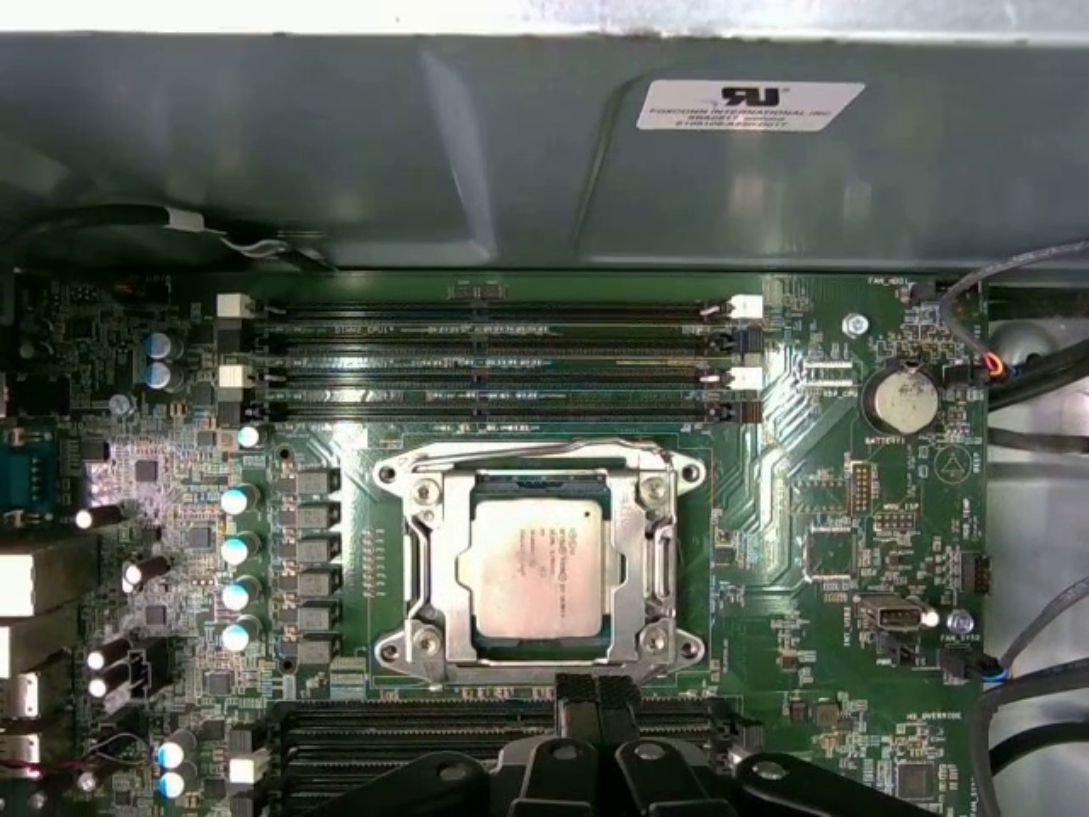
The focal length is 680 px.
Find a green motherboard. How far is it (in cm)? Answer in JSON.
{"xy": [819, 509], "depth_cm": 21.3}
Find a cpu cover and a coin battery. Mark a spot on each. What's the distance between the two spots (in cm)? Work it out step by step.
Cpu cover: at (640, 550), depth ≈ 20.4 cm
Coin battery: at (902, 400), depth ≈ 20.7 cm
Offset across the image ≈ 9.3 cm
Depth offset = 20.7 − 20.4 = 0.3 cm
Distance = √(offset across the image² + depth offset²) = √(9.3² + 0.3²) = 9.3 cm
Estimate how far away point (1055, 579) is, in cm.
23.0
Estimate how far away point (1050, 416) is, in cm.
23.1
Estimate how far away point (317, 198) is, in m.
0.155
